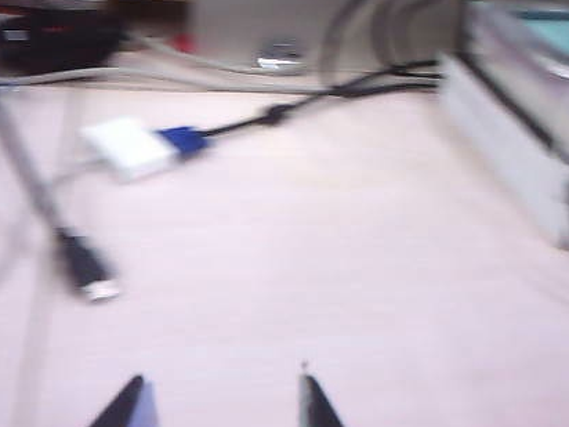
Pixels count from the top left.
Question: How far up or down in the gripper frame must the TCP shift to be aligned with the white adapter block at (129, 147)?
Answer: The up/down offset of the white adapter block at (129, 147) from the tool axis, in the end effector's frame, is 13.9 cm down.

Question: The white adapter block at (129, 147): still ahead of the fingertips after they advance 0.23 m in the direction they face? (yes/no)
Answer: yes

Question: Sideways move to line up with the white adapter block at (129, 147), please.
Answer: The lateral offset of the white adapter block at (129, 147) from the gripper fingertips is 10.3 cm left.

